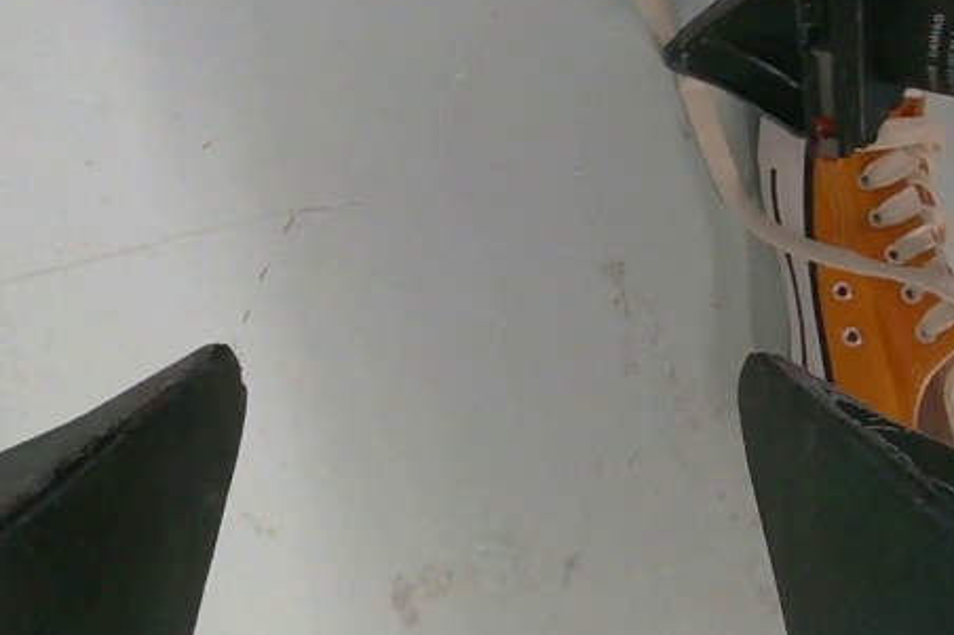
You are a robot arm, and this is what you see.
<question>What is the Euclidean distance from the gripper fingertips to the shoe at pixel (x=889, y=328)?
(a) 103.1 cm
(b) 54.3 cm
(c) 28.6 cm</question>
<answer>c</answer>
